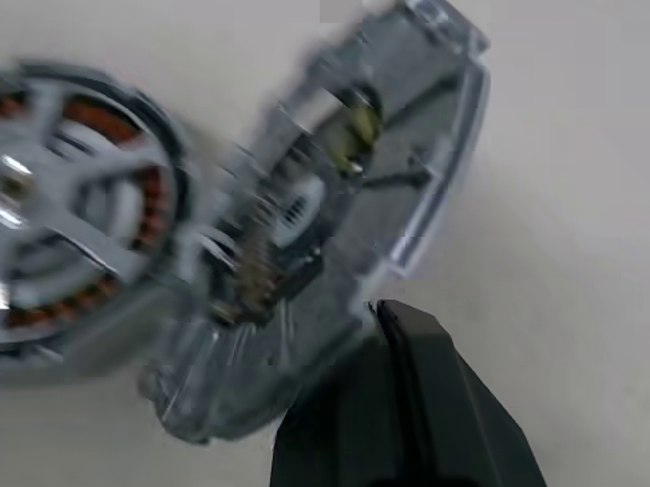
### Is point (58, 254) more remote from the camera than point (360, 64)? Answer yes or no.
Yes.

### Compute the depth of point (32, 94) in camera coordinates. I need it in mm.
156 millimeters.

### How far is point (131, 278) from where the picture was taken in mm?
141 millimeters.

### How far does point (443, 165) lie from the point of view of this shot in mm?
70 millimeters.

